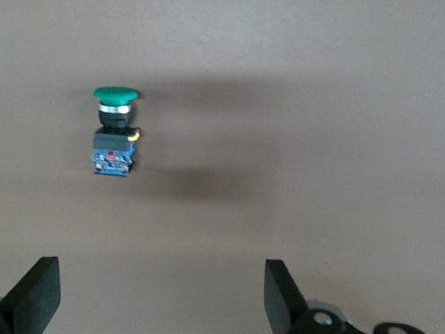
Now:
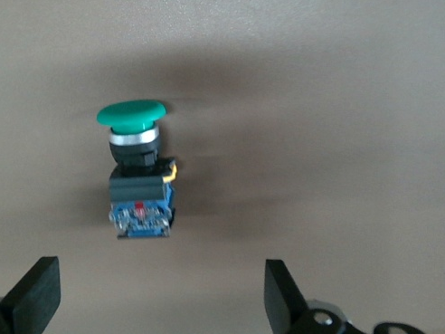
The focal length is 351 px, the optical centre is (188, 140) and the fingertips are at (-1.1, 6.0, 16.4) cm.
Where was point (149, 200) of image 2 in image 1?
[117, 150]
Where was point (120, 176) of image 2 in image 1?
[102, 132]
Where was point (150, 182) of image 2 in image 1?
[120, 139]
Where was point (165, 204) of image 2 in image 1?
[127, 154]
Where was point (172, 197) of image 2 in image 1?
[134, 152]
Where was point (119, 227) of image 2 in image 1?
[96, 166]
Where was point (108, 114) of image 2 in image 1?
[101, 92]
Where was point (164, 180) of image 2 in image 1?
[128, 139]
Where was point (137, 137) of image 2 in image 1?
[116, 108]
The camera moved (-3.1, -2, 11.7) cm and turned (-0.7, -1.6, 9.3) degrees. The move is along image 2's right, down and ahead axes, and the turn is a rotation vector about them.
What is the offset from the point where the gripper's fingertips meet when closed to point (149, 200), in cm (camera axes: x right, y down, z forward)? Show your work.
Match in image 1: (117, 150)
Lens distortion: small
With the camera's turn undone = (117, 150) rotated by (0.7, 1.6, -9.3) degrees = (129, 156)
Parallax in y = 156 − 200 = -44 px
Pixels from centre = 156 − 140 = 16 px
Depth = (focal length × move down − pixels from centre × move ahead) ÷ parallax = (351 × (-2) − 16 × 11.7) ÷ (-44) = (-702 − 187.2) ÷ (-44) = -889.2 ÷ (-44) = 20.2 cm
Right of the camera = (x − centre x) × depth ÷ focal length = (149 − 188) × 20.2 ÷ 351 = -2.2 cm
Down from the camera = (y − centre y) × depth ÷ focal length = (200 − 140) × 20.2 ÷ 351 = 3.5 cm
Offset = (right, down, depth) − fingertips = (-2.2, 3.5, 20.2) − (-1.1, 6.0, 16.4) = (-1.1, -2.5, 3.8) cm
If I closed now, would that point be between the fingertips? no
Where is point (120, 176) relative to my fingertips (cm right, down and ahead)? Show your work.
Match in image 1: (102, 132)
Lens distortion: small
With the camera's turn undone = (102, 132) rotated by (0.7, 1.6, -9.3) degrees = (112, 141)
Parallax in y = 141 − 176 = -35 px
Pixels from centre = 141 − 140 = 1 px
Depth = (focal length × move down − pixels from centre × move ahead) ÷ parallax = (351 × (-2) − 1 × 11.7) ÷ (-35) = (-702 − 11.7) ÷ (-35) = -713.7 ÷ (-35) = 20.4 cm
Right of the camera = (x − centre x) × depth ÷ focal length = (120 − 188) × 20.4 ÷ 351 = -4.0 cm
Down from the camera = (y − centre y) × depth ÷ focal length = (176 − 140) × 20.4 ÷ 351 = 2.1 cm
Offset = (right, down, depth) − fingertips = (-4.0, 2.1, 20.4) − (-1.1, 6.0, 16.4) = (-2.9, -3.9, 4.0) cm
If I closed now, would that point be between the fingertips? no
